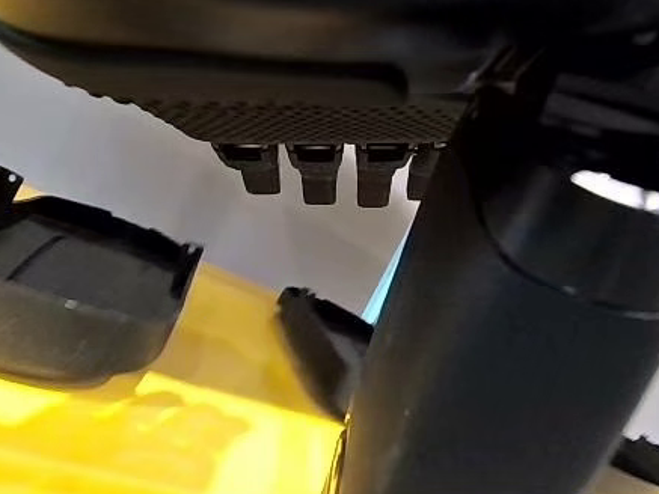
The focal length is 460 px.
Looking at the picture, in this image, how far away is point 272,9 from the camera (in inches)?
1.98

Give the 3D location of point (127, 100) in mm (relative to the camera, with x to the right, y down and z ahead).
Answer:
(-30, -22, 70)

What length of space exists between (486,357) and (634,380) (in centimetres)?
2.1

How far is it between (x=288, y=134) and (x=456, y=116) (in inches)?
1.37

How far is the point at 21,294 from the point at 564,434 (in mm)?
190

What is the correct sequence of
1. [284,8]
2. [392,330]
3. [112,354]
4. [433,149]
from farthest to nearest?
[112,354]
[433,149]
[392,330]
[284,8]

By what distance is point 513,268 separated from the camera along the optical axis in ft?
0.198

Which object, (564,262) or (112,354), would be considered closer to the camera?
(564,262)

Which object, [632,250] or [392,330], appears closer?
[632,250]

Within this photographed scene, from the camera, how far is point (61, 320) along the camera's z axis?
18.6 cm

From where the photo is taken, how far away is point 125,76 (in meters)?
0.063

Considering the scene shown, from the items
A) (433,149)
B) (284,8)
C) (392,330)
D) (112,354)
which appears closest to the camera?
(284,8)

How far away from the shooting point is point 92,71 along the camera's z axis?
0.061 metres

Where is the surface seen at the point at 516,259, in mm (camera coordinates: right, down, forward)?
(25, 2, 60)

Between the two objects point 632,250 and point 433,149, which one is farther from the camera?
point 433,149

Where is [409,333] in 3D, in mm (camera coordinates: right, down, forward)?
(13, 14, 73)

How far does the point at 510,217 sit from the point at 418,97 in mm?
22

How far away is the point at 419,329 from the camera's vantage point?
0.072 m

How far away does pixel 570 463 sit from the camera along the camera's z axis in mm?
69

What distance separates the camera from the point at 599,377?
63mm

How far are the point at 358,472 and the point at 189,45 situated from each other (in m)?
0.075

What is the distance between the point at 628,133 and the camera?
0.057m
